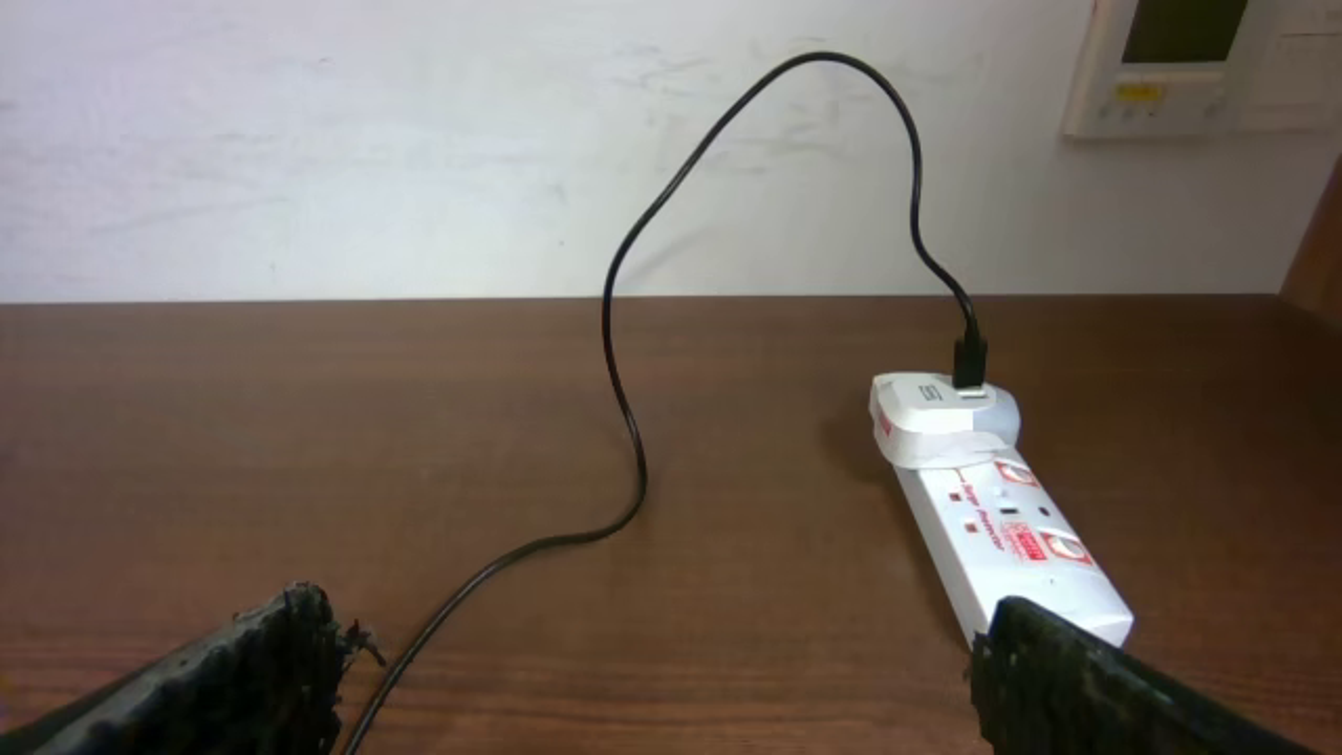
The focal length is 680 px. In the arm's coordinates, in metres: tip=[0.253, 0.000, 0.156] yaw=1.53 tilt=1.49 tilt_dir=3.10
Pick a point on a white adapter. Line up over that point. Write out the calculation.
White adapter: pixel (1003, 544)
Where the gripper would land: below the picture
Offset right in the picture ~ 0.148 m
Offset up in the picture ~ 0.165 m
Picture right, in the arm's axes = (cos(yaw), sin(yaw)) = (cos(1.53), sin(1.53)) = (0.041, 0.999)
Picture up, in the arm's axes = (-sin(yaw), cos(yaw)) = (-0.999, 0.041)
Move = offset right * picture right + offset up * picture up = 0.148 * (0.041, 0.999) + 0.165 * (-0.999, 0.041) = (-0.159, 0.155) m
New position = tip + move = (0.253, 0.000) + (-0.159, 0.155) = (0.094, 0.155) m
Length of the move = sqrt((-0.159)**2 + 0.155**2) = 0.222 m
Lined up before the move (within 0.02 m)? 0.222 >= 0.02, so no
